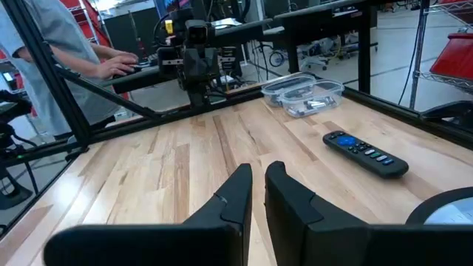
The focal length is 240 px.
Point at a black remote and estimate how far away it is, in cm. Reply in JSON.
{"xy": [380, 162], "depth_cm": 32.1}
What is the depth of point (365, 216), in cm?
27.5
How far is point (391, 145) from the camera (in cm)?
38.2
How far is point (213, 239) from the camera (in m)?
0.034
